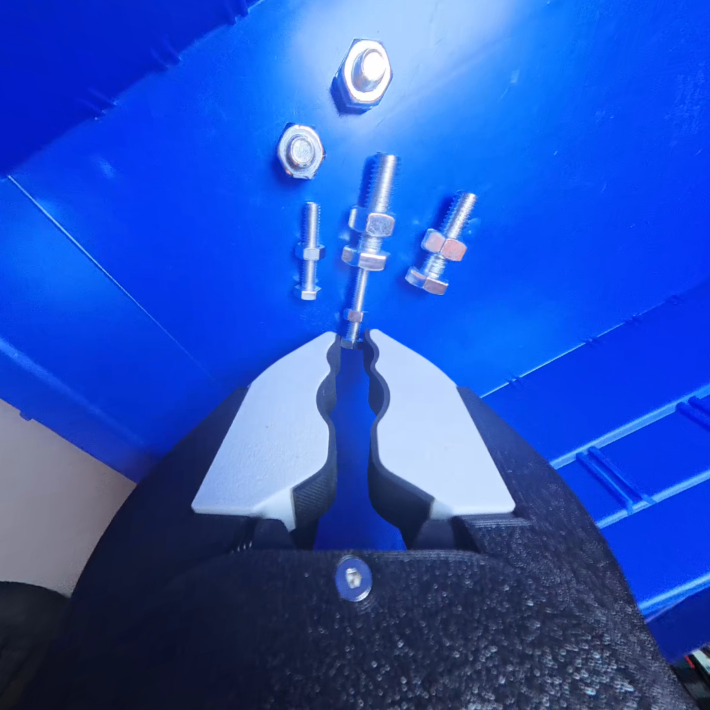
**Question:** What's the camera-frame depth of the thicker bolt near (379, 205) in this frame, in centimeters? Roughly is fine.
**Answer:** 11 cm

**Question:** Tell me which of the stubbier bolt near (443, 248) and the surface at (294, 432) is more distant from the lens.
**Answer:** the stubbier bolt near (443, 248)

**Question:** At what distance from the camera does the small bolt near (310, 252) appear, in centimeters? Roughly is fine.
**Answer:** 12 cm

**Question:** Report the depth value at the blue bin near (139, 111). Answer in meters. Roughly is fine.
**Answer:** 0.10 m

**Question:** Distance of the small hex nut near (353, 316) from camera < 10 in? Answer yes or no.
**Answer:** yes

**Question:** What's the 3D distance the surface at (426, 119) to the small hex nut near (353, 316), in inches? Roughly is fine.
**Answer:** 3 in

